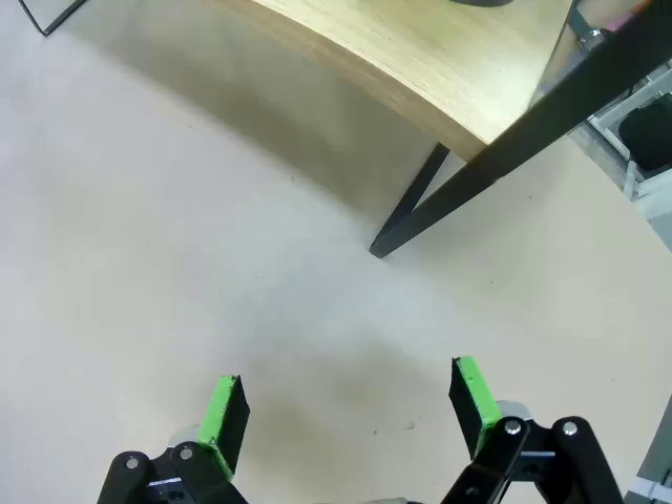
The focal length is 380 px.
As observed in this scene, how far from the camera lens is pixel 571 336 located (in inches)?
10.70

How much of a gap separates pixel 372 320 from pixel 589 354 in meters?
0.20

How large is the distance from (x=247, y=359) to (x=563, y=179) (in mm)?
303

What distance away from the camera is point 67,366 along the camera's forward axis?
0.720 feet

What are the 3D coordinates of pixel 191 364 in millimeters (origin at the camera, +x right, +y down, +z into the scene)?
(-97, 70, 233)

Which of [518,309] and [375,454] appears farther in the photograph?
[518,309]

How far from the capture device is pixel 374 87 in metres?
0.12

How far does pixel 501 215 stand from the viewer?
27.9 cm

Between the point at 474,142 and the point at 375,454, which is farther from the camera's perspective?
the point at 375,454

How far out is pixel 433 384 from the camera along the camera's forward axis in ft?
0.82

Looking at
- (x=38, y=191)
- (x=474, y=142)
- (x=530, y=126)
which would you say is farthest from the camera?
(x=38, y=191)

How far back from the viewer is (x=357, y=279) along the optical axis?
25.6 cm

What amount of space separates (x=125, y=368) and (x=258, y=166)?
17.1 cm

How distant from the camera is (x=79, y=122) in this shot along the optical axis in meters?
0.25

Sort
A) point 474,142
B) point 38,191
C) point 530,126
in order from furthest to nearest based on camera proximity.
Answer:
point 38,191 → point 474,142 → point 530,126

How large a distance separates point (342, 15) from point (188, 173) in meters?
0.18

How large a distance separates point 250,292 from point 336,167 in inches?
4.21

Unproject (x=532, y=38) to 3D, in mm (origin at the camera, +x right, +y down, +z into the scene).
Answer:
(76, -86, 116)

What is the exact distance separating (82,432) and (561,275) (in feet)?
1.30

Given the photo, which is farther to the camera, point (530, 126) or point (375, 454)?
point (375, 454)

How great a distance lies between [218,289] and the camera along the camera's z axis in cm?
24.4

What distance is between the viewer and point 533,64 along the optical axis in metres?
0.11

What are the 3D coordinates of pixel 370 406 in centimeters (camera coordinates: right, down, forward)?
(2.3, 10.0, 24.4)
